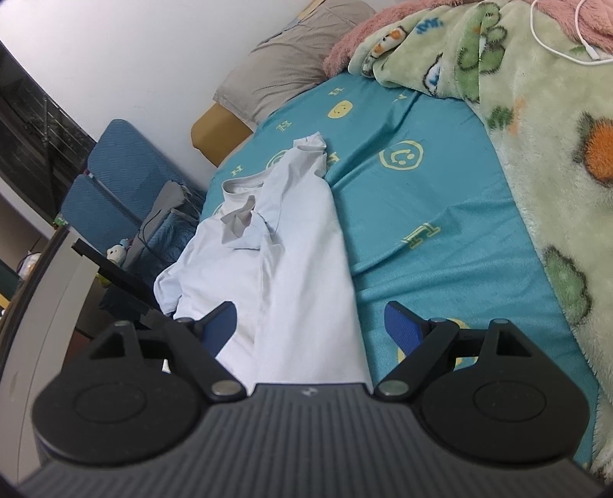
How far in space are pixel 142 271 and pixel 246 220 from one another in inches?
33.31

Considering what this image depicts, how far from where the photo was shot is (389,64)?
48.4cm

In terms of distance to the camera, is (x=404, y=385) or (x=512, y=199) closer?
(x=404, y=385)

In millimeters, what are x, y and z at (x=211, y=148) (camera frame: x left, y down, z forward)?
(396, -416, 1096)

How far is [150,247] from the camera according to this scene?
1.040 meters

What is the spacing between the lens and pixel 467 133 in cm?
34.6

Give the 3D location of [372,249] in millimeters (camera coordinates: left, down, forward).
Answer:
(-80, 1, 341)

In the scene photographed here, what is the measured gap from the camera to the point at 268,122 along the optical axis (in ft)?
2.863

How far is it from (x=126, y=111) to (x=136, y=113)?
0.060 metres

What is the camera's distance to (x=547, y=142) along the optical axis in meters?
0.174

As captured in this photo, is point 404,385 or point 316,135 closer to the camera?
point 404,385

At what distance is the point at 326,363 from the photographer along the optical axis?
26.3 centimetres

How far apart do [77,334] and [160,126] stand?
1.054 meters

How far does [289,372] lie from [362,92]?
0.653 metres

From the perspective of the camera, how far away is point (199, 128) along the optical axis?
108.3cm

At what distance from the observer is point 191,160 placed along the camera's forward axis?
1275 mm

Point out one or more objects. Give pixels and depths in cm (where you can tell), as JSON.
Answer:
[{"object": "green cartoon blanket", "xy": [537, 126], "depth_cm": 18.3}, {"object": "white cable", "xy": [559, 53]}, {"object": "grey pillow", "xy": [295, 65], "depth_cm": 84.5}]

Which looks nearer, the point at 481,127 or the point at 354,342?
the point at 354,342
